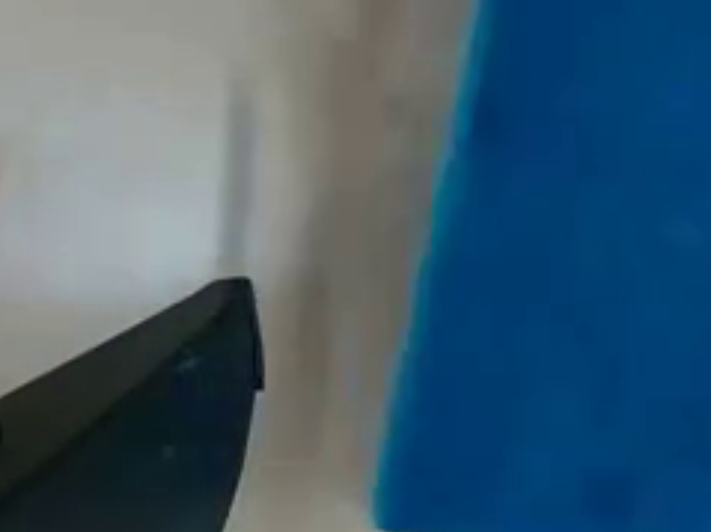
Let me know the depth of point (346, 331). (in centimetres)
15.1 cm
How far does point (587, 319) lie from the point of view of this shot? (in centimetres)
14.0 cm
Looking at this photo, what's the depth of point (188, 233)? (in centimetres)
15.0 cm
